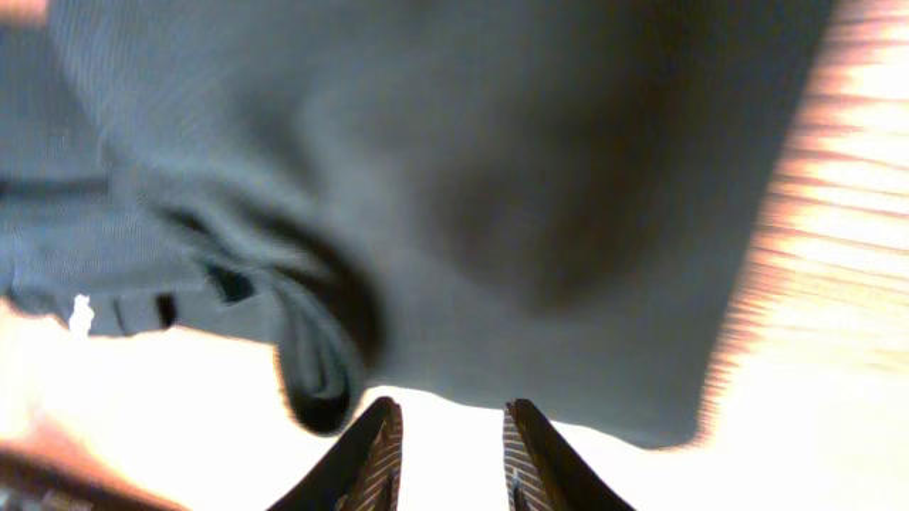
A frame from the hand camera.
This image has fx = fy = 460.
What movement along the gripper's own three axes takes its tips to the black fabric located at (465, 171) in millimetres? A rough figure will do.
Right 4 millimetres, up 36 millimetres, forward 66 millimetres.
